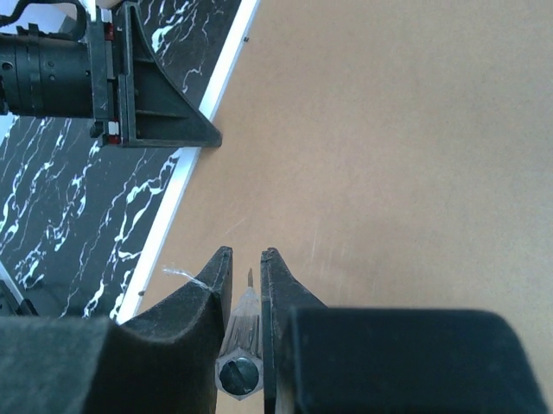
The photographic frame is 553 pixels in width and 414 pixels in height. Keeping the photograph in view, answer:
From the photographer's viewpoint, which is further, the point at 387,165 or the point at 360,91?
the point at 360,91

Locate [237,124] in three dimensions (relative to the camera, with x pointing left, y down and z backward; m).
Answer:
(0.034, -0.071, -0.322)

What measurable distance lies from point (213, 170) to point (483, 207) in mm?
205

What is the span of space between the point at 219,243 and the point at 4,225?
1.348 ft

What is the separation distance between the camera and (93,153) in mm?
454

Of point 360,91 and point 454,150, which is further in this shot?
point 360,91

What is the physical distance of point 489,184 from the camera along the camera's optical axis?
0.711 feet

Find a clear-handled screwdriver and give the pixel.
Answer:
(244, 323)

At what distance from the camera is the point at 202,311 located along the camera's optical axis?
0.265ft

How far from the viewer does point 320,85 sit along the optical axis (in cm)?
28.9

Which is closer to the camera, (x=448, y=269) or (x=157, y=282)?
(x=448, y=269)

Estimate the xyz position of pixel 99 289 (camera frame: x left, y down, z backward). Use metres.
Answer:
(0.187, 0.087, -0.388)

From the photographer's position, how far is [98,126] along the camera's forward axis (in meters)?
0.262

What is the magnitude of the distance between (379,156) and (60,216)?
40.0 centimetres

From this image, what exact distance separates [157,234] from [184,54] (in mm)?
208

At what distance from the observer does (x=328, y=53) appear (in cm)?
29.3

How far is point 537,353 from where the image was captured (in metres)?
0.187

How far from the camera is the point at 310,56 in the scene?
0.988 ft
